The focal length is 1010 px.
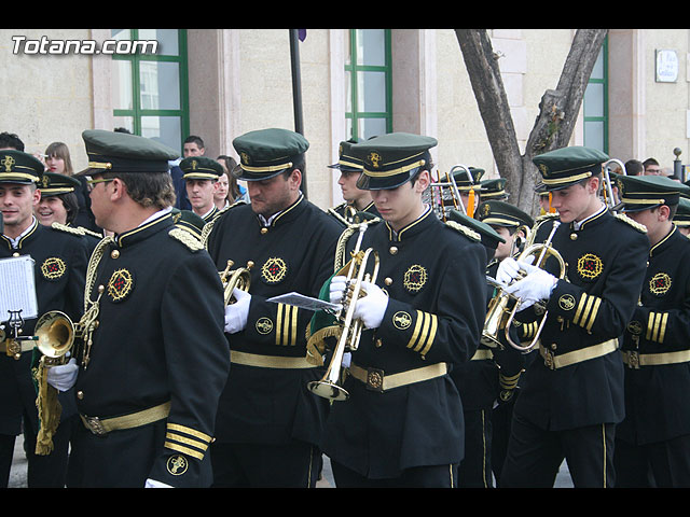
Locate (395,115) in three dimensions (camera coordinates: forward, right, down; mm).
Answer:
(15227, 753, -2146)

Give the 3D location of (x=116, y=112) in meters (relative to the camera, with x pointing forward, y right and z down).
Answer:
(12.84, -2.89, -1.85)

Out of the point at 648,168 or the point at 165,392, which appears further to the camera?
the point at 648,168

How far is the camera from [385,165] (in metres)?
4.20

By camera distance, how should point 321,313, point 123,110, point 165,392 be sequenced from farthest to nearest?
point 123,110 > point 321,313 > point 165,392

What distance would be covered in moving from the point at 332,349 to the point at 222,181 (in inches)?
160

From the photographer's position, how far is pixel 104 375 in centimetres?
341

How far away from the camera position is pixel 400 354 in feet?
13.6

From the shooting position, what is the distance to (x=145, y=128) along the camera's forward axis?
13.2 meters

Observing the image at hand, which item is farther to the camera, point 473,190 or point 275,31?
point 275,31

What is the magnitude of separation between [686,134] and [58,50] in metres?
11.6

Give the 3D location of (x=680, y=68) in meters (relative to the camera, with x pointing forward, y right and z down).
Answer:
(18.03, 5.97, -3.38)

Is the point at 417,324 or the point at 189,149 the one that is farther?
the point at 189,149

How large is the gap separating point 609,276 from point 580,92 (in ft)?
22.7

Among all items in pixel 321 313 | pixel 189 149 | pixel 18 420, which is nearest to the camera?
pixel 321 313

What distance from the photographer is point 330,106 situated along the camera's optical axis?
14.0m

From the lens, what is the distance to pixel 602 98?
18047 mm

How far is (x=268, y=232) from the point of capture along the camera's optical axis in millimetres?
4871

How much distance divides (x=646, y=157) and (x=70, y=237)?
1417cm

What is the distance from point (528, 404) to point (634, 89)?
44.5 feet

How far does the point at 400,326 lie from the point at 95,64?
9068mm

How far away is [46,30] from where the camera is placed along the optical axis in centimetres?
1187

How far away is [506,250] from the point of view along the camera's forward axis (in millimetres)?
6297
